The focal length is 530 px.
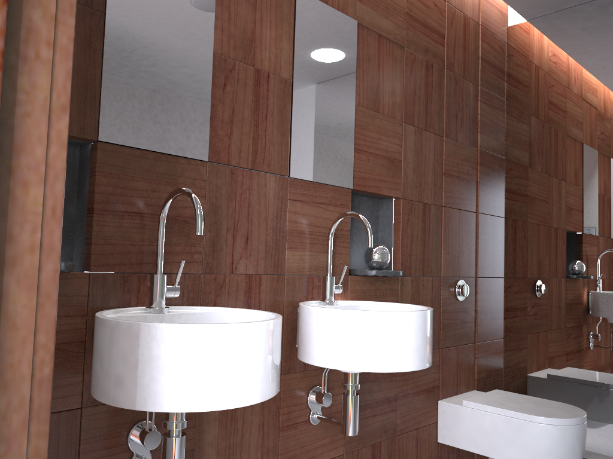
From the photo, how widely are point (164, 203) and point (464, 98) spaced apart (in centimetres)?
175

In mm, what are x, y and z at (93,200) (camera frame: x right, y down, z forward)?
(-515, -70, 1282)

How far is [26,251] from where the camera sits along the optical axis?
549mm

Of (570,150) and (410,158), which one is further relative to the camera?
(570,150)

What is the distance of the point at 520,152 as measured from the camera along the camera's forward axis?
278cm

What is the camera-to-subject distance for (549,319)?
262 cm

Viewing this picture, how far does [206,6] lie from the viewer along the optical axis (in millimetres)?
1510

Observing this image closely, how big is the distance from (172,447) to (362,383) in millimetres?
918

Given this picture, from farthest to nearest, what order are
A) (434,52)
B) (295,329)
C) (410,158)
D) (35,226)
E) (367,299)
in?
1. (434,52)
2. (410,158)
3. (367,299)
4. (295,329)
5. (35,226)

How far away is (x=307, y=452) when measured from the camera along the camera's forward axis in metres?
1.76

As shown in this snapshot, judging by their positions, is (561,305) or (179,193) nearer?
(179,193)

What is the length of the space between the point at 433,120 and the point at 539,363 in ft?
4.36

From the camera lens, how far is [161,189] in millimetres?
1403

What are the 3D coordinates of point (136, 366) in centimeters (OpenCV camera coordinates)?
(-33, 26, 102)

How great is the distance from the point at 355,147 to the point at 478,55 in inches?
44.0

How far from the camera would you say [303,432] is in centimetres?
175

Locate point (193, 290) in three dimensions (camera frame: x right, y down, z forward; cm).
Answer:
(-31, 17, 146)

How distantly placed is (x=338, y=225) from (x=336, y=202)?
0.08m

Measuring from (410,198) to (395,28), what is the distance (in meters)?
0.70

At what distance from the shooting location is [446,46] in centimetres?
244

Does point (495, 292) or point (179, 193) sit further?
point (495, 292)

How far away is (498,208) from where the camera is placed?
276 cm

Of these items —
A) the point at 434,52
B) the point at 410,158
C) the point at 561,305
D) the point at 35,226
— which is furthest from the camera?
the point at 561,305
